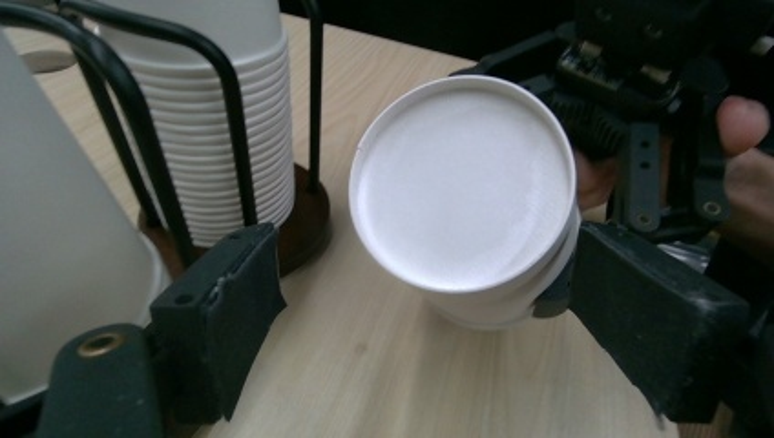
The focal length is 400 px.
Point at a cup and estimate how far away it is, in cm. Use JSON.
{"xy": [466, 218], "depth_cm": 9.5}
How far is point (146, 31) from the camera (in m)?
0.12
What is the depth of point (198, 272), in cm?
7.6
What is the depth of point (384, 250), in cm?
9.8
